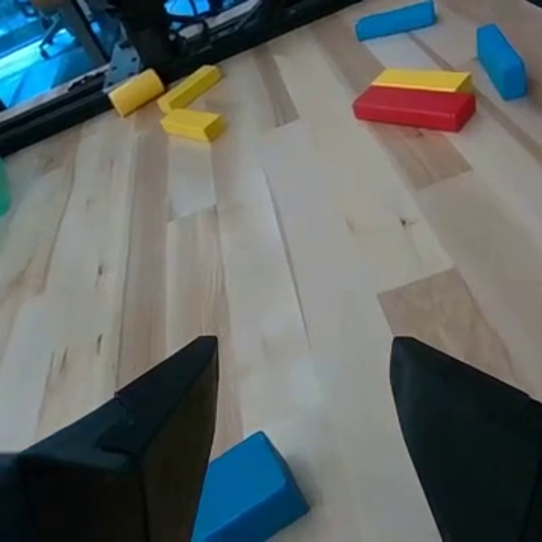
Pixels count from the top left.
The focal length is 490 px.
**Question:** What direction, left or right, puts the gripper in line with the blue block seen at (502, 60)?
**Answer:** Going by the photo, right.

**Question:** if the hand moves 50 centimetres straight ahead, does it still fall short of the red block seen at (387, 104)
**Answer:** No

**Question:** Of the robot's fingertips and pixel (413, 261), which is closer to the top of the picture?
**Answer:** Pixel (413, 261) is closer to the top edge than the robot's fingertips.

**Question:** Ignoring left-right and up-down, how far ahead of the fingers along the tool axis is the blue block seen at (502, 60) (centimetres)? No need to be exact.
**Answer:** That'd be 28 centimetres.

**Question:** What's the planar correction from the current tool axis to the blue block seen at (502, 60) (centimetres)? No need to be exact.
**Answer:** Move 16 centimetres to the right and 8 centimetres up.

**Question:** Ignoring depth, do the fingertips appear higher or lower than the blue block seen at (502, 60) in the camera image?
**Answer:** The fingertips are lower in the camera image.

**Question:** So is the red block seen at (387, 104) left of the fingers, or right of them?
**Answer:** My answer: right.

